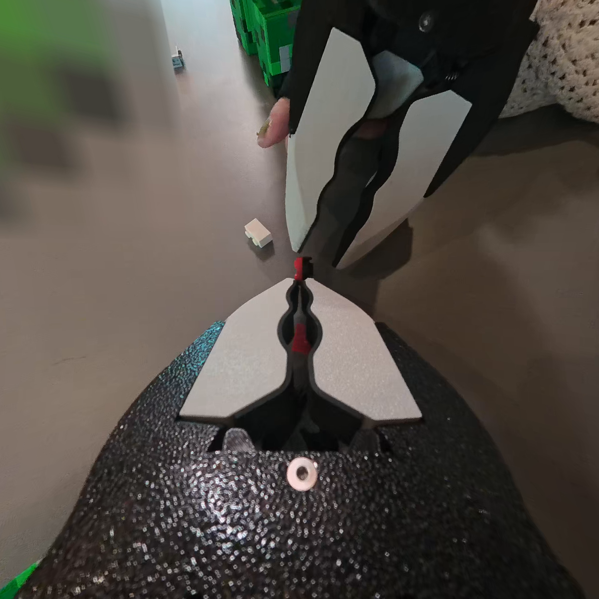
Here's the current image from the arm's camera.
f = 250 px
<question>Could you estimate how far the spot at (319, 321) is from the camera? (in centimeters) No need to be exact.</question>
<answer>10 centimeters</answer>
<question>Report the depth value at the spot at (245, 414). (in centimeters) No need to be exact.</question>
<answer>6 centimeters</answer>
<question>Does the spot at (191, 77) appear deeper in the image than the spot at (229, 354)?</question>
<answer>yes</answer>
